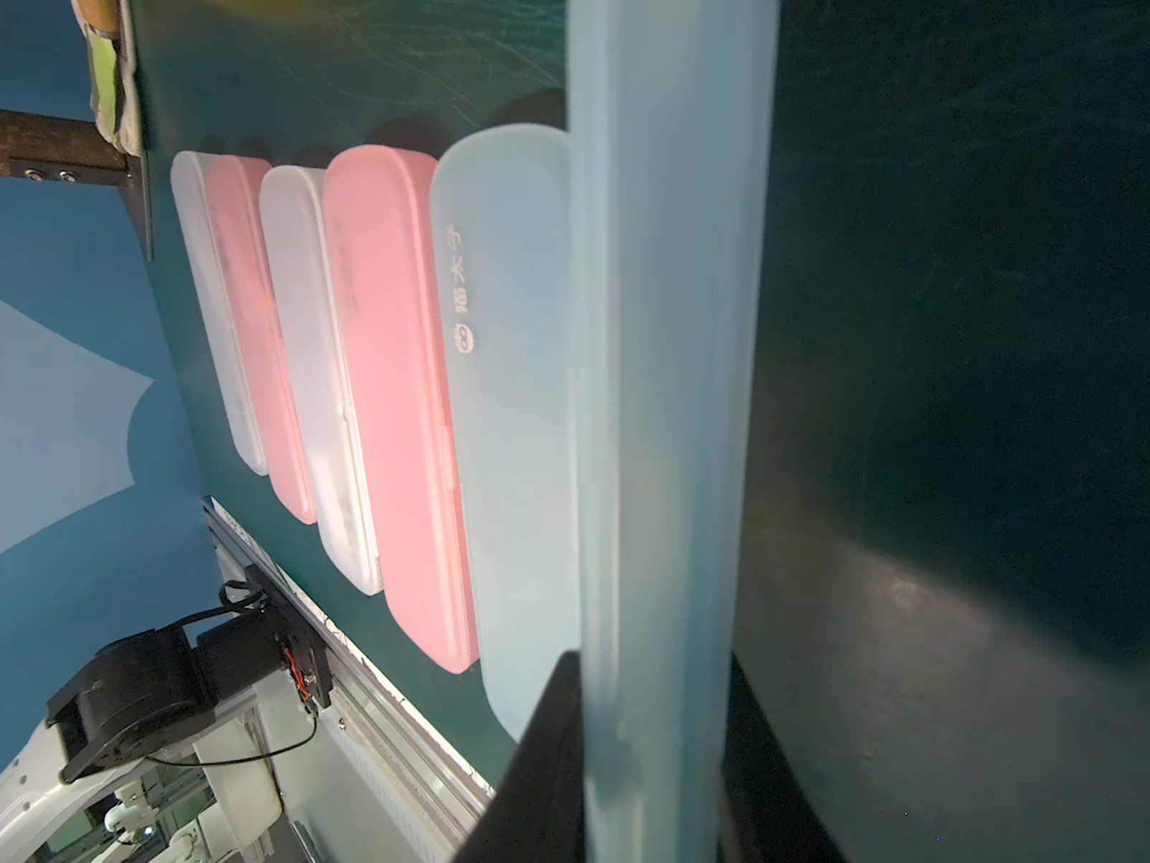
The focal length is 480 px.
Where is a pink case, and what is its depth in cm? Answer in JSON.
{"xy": [379, 177], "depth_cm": 17.7}
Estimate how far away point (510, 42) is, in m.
0.146
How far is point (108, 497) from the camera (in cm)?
60.7
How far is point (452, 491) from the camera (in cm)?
19.9
